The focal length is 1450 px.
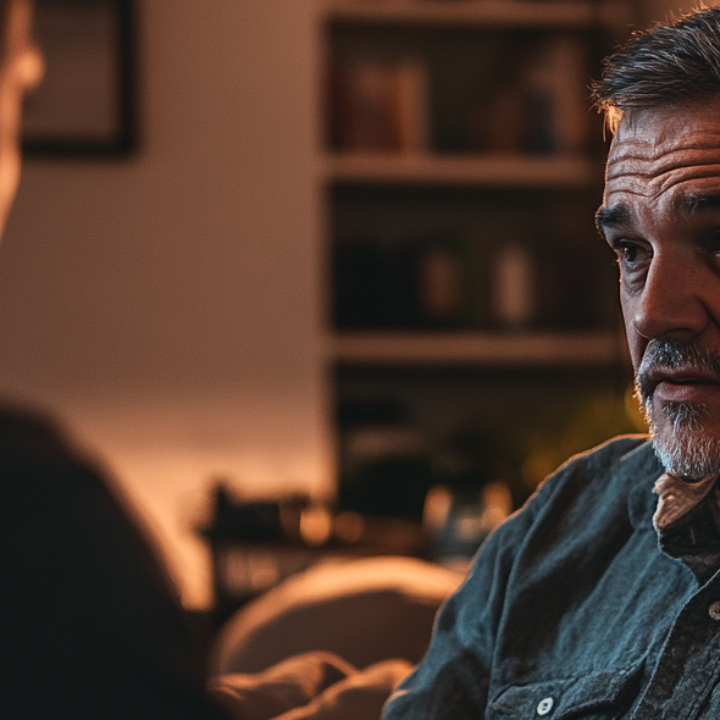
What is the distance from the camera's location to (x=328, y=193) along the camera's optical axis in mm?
4459

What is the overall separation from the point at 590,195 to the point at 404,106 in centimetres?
61

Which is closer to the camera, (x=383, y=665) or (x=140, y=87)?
(x=383, y=665)

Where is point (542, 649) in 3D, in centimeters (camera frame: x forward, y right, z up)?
(128, 16, -26)

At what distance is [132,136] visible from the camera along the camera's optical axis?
401cm

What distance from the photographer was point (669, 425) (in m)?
1.24

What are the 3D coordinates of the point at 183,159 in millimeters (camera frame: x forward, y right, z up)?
(4056, -483, 551)

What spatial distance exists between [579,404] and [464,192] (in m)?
1.18

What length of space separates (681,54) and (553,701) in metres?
0.56

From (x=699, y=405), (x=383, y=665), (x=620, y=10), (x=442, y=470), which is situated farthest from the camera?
(x=620, y=10)

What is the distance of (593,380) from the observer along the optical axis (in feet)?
14.2

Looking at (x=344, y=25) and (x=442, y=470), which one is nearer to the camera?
(x=442, y=470)

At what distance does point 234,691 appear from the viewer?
1.65 metres

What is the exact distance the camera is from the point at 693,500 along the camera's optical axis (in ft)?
4.05

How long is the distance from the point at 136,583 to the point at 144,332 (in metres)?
3.54

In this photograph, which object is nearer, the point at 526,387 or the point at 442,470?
the point at 442,470

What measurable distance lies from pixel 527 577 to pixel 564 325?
9.84 feet

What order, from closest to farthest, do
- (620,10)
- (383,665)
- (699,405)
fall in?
(699,405) → (383,665) → (620,10)

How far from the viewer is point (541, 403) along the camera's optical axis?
4429mm

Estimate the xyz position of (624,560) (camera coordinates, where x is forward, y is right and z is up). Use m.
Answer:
(1.29, 0.24, -0.18)

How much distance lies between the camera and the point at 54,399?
3994 millimetres

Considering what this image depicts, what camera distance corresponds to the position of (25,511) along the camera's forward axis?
19.6 inches

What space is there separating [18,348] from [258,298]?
0.66 metres
